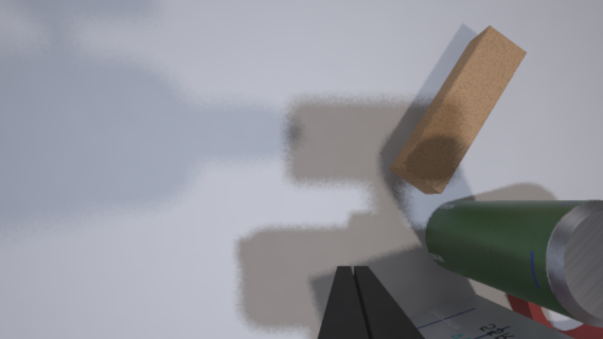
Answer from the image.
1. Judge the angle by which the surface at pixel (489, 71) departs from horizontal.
0 deg
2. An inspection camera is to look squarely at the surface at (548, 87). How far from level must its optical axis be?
90 deg
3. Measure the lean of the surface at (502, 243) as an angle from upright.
0 deg
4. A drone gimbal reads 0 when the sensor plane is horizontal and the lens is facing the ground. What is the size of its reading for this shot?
6 deg
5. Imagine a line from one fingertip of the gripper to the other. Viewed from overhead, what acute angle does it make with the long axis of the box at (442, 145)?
57 deg
